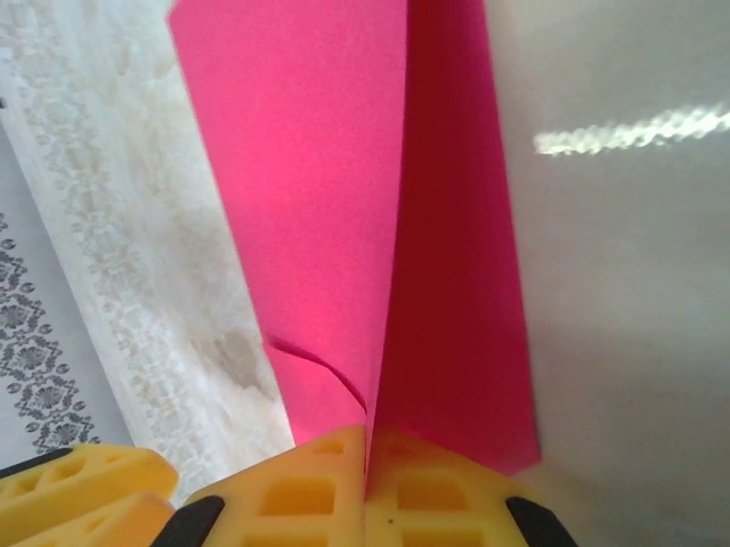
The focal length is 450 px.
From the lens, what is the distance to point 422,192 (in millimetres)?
74

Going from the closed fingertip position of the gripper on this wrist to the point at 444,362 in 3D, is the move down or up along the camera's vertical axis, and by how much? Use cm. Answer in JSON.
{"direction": "up", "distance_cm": 2.0}

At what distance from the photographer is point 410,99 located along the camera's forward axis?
0.069 metres

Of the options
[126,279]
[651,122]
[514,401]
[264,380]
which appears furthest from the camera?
[126,279]

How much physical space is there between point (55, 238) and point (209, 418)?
0.375 metres

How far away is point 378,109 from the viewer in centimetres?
7.5

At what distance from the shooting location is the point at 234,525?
0.057 meters

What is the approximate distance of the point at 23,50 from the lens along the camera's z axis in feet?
0.902

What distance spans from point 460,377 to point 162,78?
0.125m

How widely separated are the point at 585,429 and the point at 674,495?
13mm

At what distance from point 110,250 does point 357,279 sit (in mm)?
248

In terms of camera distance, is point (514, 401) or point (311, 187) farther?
point (311, 187)

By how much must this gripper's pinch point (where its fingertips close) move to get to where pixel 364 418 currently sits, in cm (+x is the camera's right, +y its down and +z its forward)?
(-0.1, 0.0, 1.8)

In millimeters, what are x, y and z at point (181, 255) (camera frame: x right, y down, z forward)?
(-73, -9, 179)

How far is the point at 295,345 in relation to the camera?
127 mm

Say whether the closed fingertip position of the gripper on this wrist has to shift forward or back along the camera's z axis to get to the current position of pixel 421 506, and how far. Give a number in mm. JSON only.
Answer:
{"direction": "back", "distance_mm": 21}

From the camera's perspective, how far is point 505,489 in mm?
65

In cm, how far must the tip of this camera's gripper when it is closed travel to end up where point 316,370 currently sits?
3.4

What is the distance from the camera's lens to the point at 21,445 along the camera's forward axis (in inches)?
22.92

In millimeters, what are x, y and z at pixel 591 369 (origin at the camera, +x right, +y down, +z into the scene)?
(32, 13, 63)

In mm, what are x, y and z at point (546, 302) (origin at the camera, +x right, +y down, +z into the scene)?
(26, 3, 65)

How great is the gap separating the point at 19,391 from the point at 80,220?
38.7 cm

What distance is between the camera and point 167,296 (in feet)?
0.716

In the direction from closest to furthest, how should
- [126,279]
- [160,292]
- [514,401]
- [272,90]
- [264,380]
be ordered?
[514,401] → [272,90] → [264,380] → [160,292] → [126,279]

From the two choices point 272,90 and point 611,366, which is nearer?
point 611,366

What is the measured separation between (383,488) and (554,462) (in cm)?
2.9
